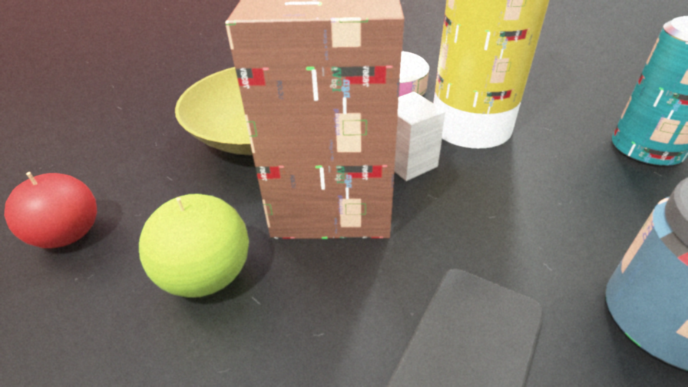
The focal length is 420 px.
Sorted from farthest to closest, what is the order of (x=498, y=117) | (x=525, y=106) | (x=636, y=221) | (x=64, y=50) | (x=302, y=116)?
(x=64, y=50) → (x=525, y=106) → (x=498, y=117) → (x=636, y=221) → (x=302, y=116)

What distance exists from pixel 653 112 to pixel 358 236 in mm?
291

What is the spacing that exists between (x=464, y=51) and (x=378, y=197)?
17.0cm

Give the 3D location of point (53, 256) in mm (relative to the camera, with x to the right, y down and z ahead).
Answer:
(-235, 51, 336)

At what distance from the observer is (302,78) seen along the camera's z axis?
0.821 ft

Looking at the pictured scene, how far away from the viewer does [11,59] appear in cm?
64.7

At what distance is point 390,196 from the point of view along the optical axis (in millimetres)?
310

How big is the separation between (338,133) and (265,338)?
0.14 metres

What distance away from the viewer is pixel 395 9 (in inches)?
9.29

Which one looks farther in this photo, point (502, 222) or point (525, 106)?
point (525, 106)

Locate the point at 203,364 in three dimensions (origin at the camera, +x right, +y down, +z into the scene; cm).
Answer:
(-8.9, 10.8, 26.4)

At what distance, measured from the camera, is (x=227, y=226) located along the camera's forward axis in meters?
0.28

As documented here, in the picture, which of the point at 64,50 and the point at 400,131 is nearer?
the point at 400,131

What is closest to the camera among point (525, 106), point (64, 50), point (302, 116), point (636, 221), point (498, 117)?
point (302, 116)

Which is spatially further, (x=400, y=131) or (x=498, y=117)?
(x=498, y=117)

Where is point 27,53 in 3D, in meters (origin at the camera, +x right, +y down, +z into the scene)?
(-0.506, -0.224, 0.664)

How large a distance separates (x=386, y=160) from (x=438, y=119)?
10.7 centimetres

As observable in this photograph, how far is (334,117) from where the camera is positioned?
26.7cm

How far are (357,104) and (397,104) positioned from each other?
0.082 ft

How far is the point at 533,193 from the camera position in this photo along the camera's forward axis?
378 millimetres

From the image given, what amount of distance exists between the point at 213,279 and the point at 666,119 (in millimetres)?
405

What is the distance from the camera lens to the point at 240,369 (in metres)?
0.26

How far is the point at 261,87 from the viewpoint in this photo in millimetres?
255
